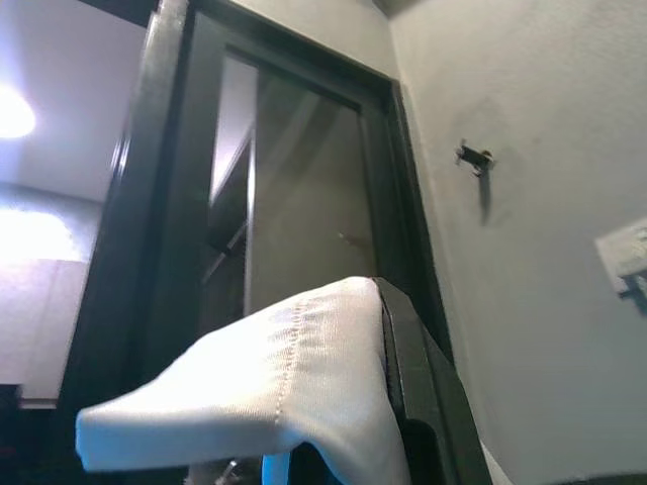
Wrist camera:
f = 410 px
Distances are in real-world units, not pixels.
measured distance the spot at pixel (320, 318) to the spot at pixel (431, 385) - 24 mm
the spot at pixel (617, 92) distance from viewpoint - 705 mm
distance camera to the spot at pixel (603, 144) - 705 mm
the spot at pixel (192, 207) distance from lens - 717 mm
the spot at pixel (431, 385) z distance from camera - 73 mm
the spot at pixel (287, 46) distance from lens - 1080 mm
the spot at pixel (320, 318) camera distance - 81 mm
